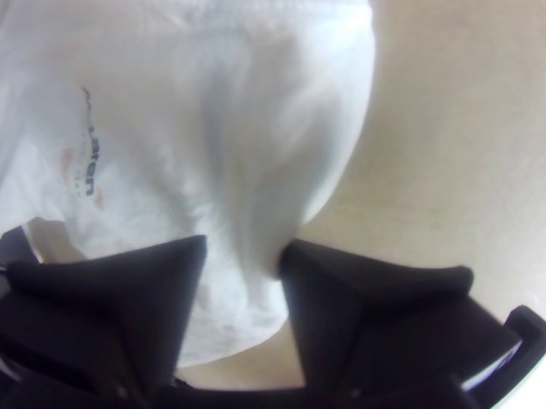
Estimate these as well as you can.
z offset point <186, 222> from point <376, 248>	2.2 centimeters
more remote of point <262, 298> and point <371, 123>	point <262, 298>
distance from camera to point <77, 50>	11.0 centimeters
